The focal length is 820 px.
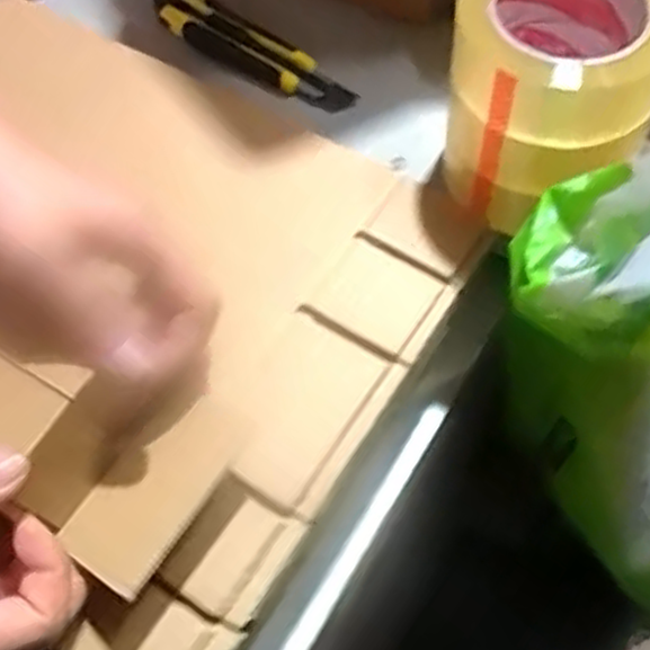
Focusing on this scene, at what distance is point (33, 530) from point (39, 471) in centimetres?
4.6

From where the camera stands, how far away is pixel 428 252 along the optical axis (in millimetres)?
477

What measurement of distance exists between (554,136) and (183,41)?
11.75 inches

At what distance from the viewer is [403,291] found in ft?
1.530

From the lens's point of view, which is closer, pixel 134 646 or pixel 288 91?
pixel 134 646

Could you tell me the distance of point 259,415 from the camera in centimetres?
43.6

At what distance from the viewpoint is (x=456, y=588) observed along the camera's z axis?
1232 millimetres

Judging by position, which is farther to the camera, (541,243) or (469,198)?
(469,198)

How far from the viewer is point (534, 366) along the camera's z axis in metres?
0.511

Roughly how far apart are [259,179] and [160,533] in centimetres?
22.5

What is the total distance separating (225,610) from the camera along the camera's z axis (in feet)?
1.270

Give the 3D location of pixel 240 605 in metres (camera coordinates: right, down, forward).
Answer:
(-0.040, 0.133, 0.389)

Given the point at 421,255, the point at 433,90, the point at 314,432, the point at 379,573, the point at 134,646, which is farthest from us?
the point at 379,573

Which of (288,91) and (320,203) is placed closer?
(320,203)

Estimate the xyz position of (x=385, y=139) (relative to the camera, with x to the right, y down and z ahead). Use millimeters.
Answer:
(40, -121, 535)

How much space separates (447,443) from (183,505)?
90.6cm

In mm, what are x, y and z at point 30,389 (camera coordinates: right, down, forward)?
(-132, 29, 369)

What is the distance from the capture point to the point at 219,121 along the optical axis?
539 millimetres

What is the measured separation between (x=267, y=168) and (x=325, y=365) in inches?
5.56

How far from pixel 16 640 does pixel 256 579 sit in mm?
116

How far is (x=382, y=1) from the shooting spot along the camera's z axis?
57.1 cm

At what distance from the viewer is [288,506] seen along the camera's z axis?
0.411 m

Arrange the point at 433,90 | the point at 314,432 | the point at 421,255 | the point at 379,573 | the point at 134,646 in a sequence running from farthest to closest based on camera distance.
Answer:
1. the point at 379,573
2. the point at 433,90
3. the point at 421,255
4. the point at 314,432
5. the point at 134,646
